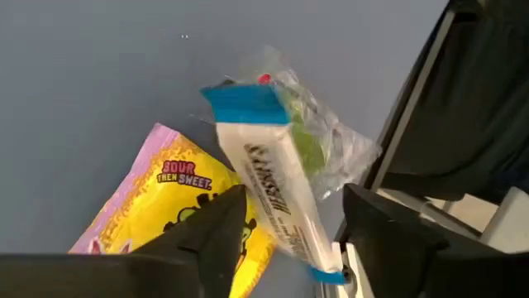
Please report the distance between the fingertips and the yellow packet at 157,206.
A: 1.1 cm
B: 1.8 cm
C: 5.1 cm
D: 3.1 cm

C

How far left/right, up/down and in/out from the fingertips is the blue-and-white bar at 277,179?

Left 0.7 cm, up 1.8 cm, back 1.9 cm

